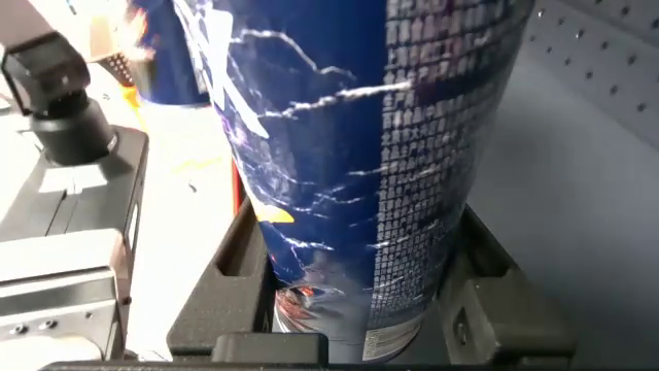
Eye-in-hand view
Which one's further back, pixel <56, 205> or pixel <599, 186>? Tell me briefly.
Pixel <56, 205> is further away.
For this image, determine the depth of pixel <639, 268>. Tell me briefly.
7.5 in.
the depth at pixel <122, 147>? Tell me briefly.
Roughly 19.4 in.
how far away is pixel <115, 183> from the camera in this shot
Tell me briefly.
Its depth is about 17.9 in.
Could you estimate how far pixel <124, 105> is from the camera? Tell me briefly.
It's roughly 26.8 in from the lens.
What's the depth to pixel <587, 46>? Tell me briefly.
I'd estimate 11.2 in.
